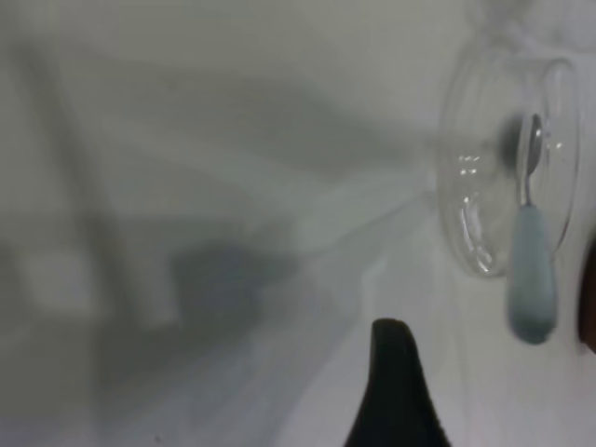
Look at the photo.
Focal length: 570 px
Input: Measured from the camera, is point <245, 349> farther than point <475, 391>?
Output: no
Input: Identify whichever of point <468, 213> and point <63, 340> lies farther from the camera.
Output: point <468, 213>
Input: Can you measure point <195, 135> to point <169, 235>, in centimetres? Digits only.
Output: 2.0
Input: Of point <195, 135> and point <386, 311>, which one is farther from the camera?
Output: point <386, 311>
